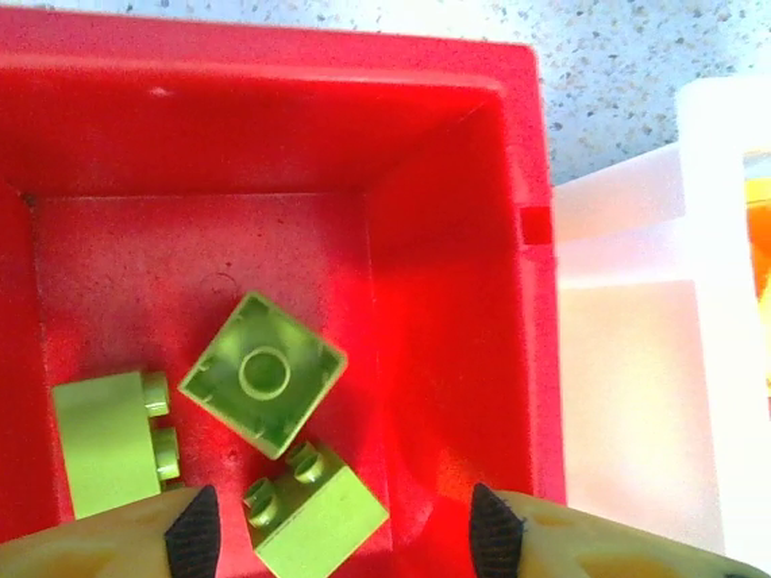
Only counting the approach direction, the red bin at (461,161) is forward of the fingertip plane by 47 mm.
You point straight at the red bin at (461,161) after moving 24 mm to the right and 53 mm up.
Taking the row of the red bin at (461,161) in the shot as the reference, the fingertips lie below it.
